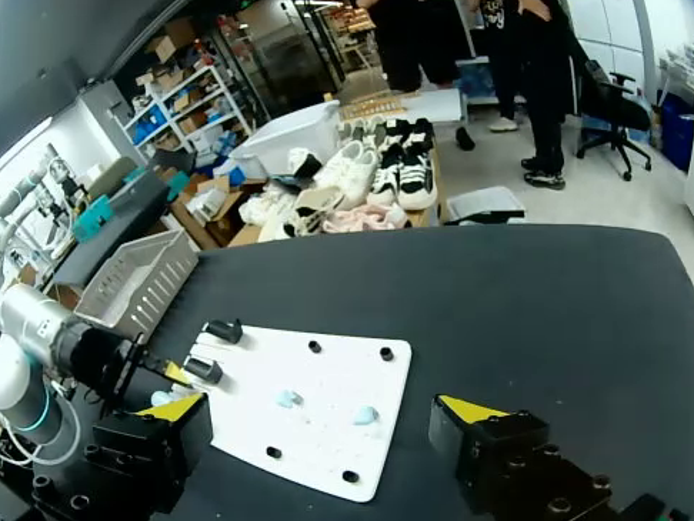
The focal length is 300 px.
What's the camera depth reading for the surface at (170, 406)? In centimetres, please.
approx. 7.8 cm
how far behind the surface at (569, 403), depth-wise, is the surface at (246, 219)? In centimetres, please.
approx. 93.6 cm
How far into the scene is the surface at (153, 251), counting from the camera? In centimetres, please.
approx. 62.2 cm
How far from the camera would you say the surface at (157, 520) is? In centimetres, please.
approx. 19.9 cm
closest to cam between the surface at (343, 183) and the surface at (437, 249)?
the surface at (437, 249)
